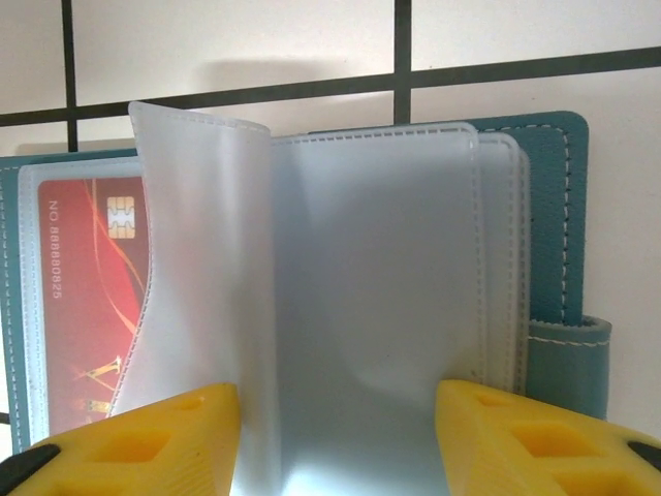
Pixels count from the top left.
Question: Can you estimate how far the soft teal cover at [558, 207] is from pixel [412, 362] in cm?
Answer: 4.2

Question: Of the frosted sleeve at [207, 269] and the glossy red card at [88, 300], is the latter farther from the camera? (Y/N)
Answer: Y

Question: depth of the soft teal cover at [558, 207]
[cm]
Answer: 8.1

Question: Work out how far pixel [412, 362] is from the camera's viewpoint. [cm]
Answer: 8.0

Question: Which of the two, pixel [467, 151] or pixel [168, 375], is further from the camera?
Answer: pixel [168, 375]

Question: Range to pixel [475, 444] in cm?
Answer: 6.9

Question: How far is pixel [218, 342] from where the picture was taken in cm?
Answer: 8.7

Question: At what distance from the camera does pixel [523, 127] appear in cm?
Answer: 8.2

